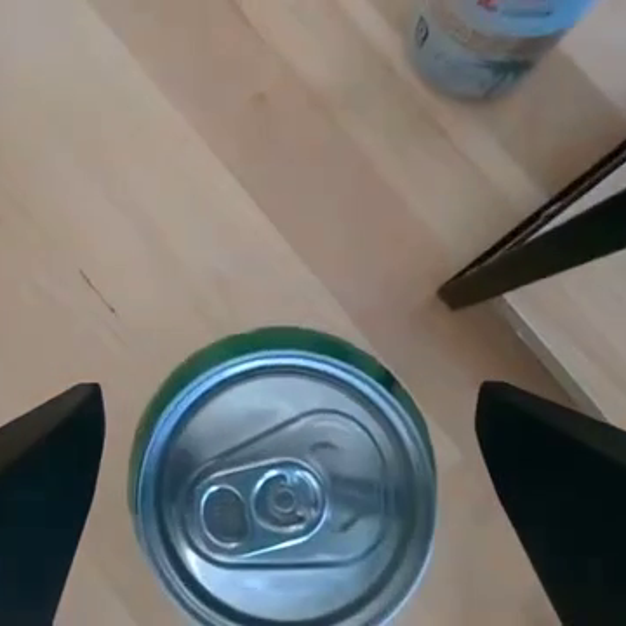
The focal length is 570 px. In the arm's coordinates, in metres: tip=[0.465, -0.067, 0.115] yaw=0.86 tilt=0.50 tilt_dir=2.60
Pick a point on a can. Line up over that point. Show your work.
Can: at (286, 484)
Going straight down, the gripper lands at: (295, 410)
Offset right in the picture ≈ -0.002 m
Offset up in the picture ≈ -0.013 m
Picture right, in the arm's axes = (cos(yaw), sin(yaw)) = (cos(0.86), sin(0.86)) = (0.652, 0.758)
Picture up, in the arm's axes = (-sin(yaw), cos(yaw)) = (-0.758, 0.652)
Move = offset right · picture right + offset up · picture up = -0.002 · (0.652, 0.758) + (-0.013) · (-0.758, 0.652) = (0.009, -0.010) m
Goal = tip + move = (0.465, -0.067) + (0.009, -0.010) = (0.474, -0.077) m
Distance to move = √(0.009² + (-0.010)²) = 0.013 m
Lined up already (within 0.02 m)? 0.013 < 0.02, so yes
